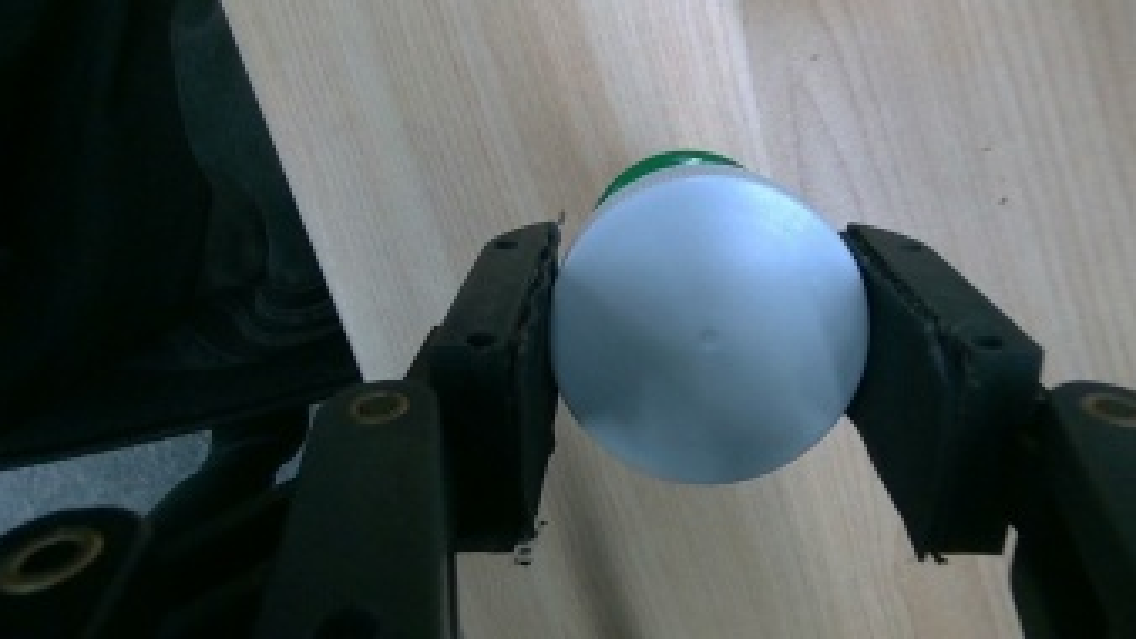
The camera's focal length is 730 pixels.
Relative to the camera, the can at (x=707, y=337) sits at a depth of 85 millimeters.
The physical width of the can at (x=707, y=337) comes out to 38 millimeters.
